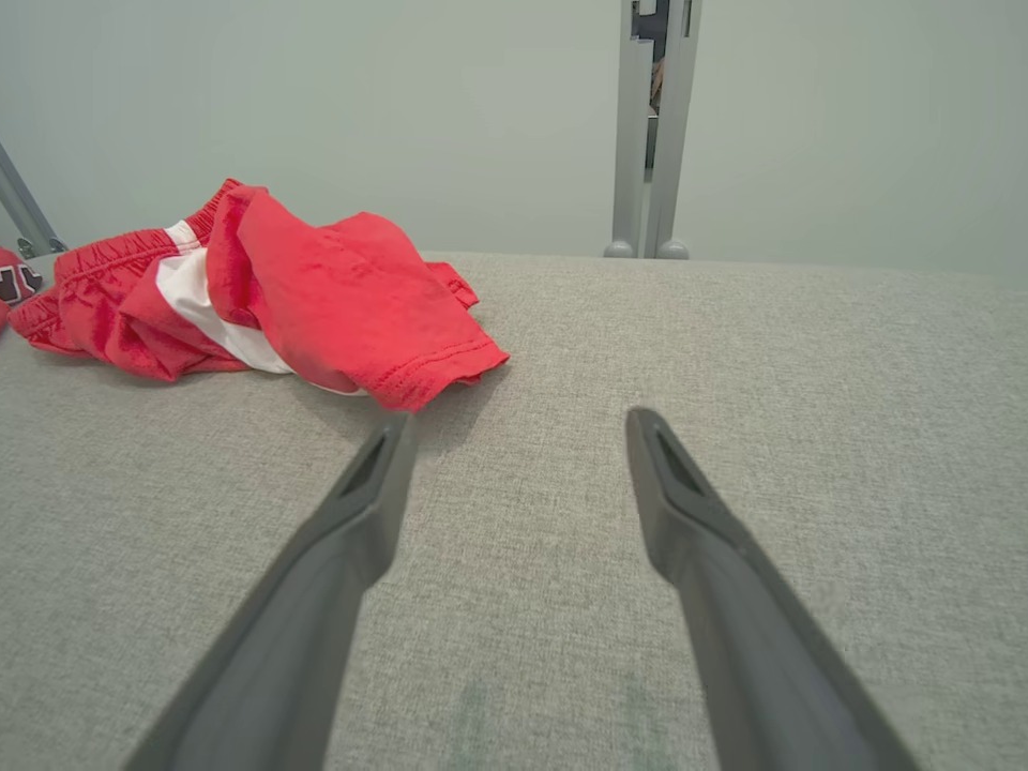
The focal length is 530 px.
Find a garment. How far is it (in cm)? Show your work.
Location: (238, 290)
Edge pixels: (254, 367), (275, 200)
Apparent size = sqrt((275 - 254)**2 + (367 - 200)**2) = 168 px
Actual size ~ 8.9 cm
Depth = focal length * actual size / apparent size = 530 * 8.9 / 168 = 28.1 cm
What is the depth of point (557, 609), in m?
0.181
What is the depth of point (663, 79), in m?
0.581
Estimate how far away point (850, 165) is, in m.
0.582
